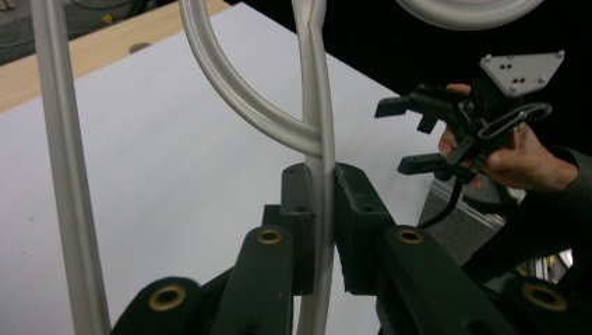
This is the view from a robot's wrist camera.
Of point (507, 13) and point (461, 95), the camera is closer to point (507, 13).
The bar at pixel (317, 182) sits 9.1 centimeters from the camera.
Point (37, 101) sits 37.9 centimeters from the camera.
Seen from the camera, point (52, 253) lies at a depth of 29.1 centimeters.
